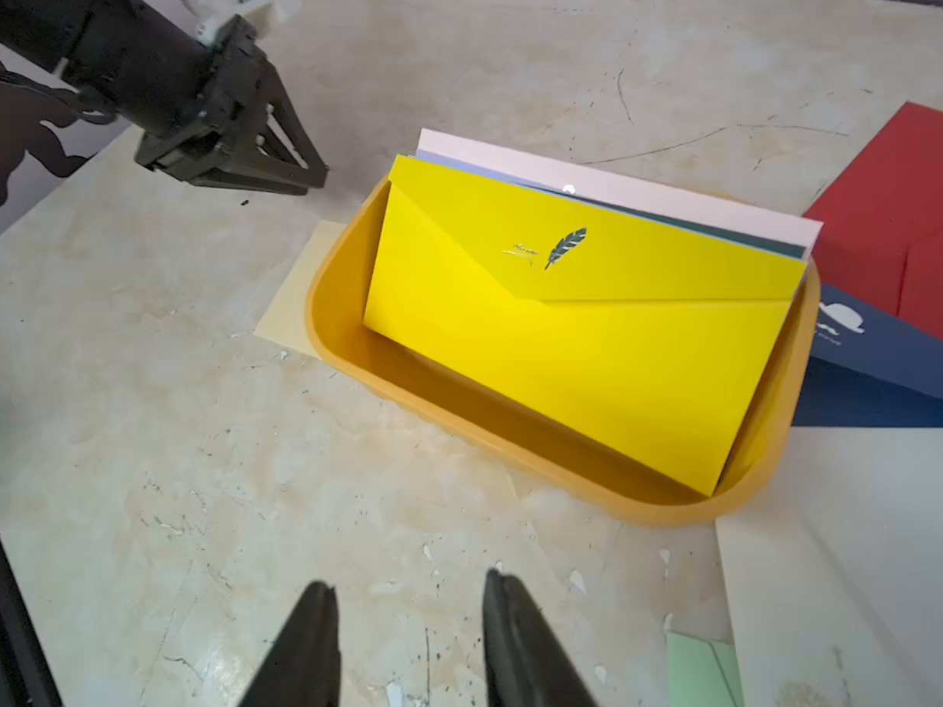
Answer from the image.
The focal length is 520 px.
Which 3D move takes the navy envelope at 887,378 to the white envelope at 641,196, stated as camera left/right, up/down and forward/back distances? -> left: 11.5 centimetres / up: 8.7 centimetres / forward: 1.5 centimetres
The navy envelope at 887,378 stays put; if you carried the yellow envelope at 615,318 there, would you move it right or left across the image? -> right
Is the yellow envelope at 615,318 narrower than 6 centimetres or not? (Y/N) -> N
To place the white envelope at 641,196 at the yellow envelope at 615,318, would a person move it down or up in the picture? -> down
